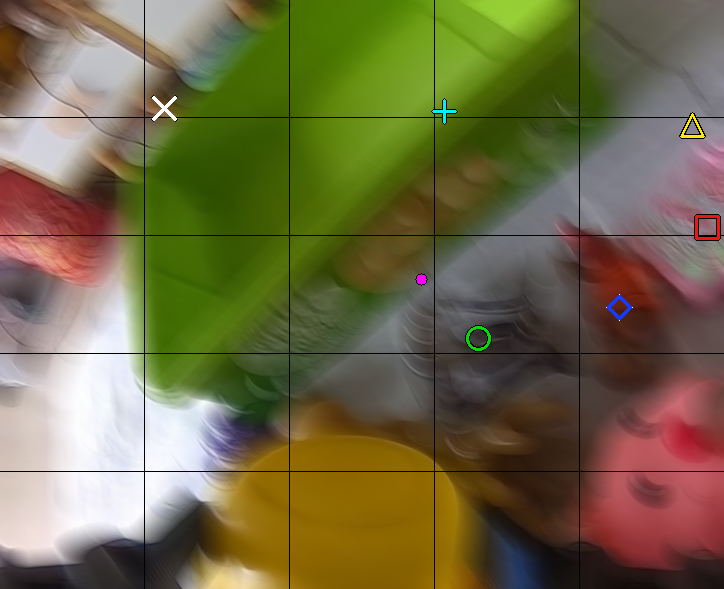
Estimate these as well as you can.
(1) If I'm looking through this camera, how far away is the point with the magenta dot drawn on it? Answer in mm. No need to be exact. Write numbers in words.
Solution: Two hundred forty-seven millimetres.
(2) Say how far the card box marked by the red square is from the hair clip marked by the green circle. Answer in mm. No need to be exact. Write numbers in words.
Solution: Ninety-one millimetres.
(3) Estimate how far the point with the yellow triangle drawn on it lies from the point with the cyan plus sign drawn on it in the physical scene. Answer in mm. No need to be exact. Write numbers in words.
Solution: One hundred four millimetres.
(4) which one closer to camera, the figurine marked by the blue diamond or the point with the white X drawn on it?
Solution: The figurine marked by the blue diamond.
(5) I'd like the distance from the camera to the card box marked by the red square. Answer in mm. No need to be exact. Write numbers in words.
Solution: One hundred sixty-nine millimetres.
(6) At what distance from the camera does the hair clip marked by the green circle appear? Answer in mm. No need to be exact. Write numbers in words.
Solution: One hundred seventy-four millimetres.
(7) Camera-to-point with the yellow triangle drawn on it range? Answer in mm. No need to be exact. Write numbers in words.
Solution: One hundred ninety-six millimetres.
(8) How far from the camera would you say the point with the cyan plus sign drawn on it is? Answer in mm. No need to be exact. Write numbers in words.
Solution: One hundred ninety-two millimetres.
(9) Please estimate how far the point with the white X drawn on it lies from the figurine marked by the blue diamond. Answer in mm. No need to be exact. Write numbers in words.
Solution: One thousand one hundred forty-five millimetres.
